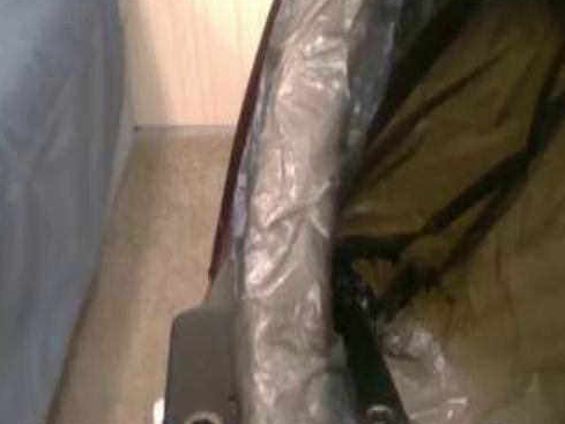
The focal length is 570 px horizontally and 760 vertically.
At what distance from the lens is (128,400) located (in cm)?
64.1

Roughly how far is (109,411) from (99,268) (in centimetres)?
19.2

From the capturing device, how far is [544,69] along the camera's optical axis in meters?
0.203

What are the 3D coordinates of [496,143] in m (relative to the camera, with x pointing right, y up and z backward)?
(0.073, 0.017, -0.210)

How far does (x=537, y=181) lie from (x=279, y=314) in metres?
0.151

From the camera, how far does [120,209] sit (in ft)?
2.788

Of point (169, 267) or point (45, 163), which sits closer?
point (45, 163)

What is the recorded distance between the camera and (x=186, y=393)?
0.109 meters

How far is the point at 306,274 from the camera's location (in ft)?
0.335

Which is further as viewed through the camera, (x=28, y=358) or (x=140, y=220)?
(x=140, y=220)

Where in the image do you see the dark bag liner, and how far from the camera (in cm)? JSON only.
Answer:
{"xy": [285, 237], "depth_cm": 10.4}

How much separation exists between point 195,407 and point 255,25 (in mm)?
803

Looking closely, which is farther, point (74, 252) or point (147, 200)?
point (147, 200)

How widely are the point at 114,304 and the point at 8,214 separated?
0.965 ft

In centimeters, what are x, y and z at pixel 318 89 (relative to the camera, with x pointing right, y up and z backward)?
(0.6, 1.8, -11.4)

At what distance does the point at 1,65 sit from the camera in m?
0.513

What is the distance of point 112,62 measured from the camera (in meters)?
0.735

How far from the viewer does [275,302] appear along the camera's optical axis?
0.100m
